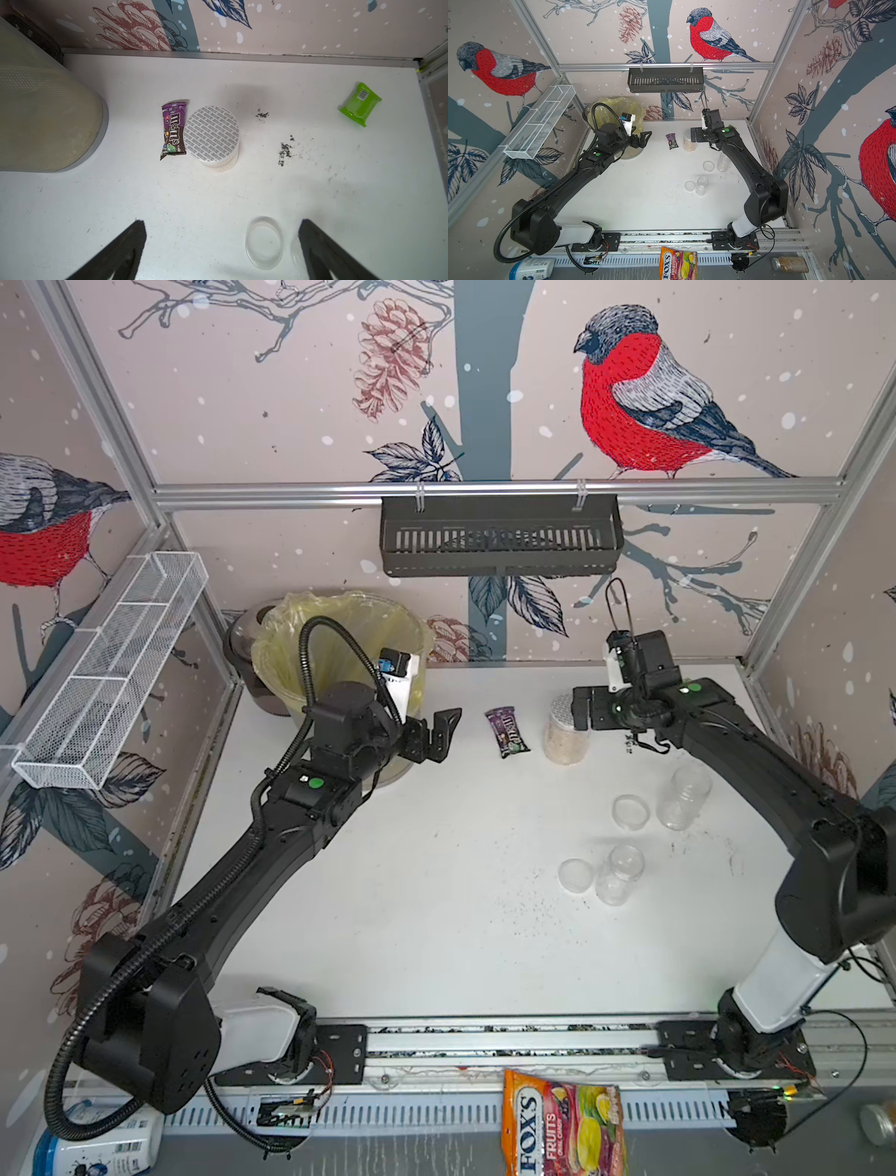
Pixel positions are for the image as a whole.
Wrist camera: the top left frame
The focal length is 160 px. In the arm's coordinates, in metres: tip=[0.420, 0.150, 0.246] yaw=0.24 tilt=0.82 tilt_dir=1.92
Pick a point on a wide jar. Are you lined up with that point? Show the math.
Wide jar: pixel (210, 135)
Going straight down, the gripper lands at: (237, 207)
Error right in the picture: about -0.030 m
Error up in the picture: about 0.096 m
Picture right, in the arm's axes = (cos(yaw), sin(yaw)) = (cos(0.24), sin(0.24)) = (0.971, 0.238)
Picture up, in the arm's axes = (-sin(yaw), cos(yaw)) = (-0.238, 0.971)
Move = error right * picture right + error up * picture up = -0.030 * (0.971, 0.238) + 0.096 * (-0.238, 0.971) = (-0.052, 0.086) m
Target = tip + move = (0.420, 0.150) + (-0.052, 0.086) = (0.368, 0.236) m
Distance to move = sqrt((-0.052)^2 + 0.086^2) = 0.100 m
Lined up (within 0.02 m)? 0.100 >= 0.02, so no
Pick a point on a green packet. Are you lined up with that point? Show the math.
Green packet: pixel (360, 104)
Going straight down, the gripper lands at: (237, 207)
Error right in the picture: about 0.266 m
Error up in the picture: about 0.190 m
Picture right, in the arm's axes = (cos(yaw), sin(yaw)) = (cos(0.24), sin(0.24)) = (0.971, 0.238)
Picture up, in the arm's axes = (-sin(yaw), cos(yaw)) = (-0.238, 0.971)
Move = error right * picture right + error up * picture up = 0.266 * (0.971, 0.238) + 0.190 * (-0.238, 0.971) = (0.213, 0.248) m
Target = tip + move = (0.420, 0.150) + (0.213, 0.248) = (0.633, 0.398) m
Distance to move = sqrt(0.213^2 + 0.248^2) = 0.327 m
Lined up (within 0.02 m)? 0.327 >= 0.02, so no
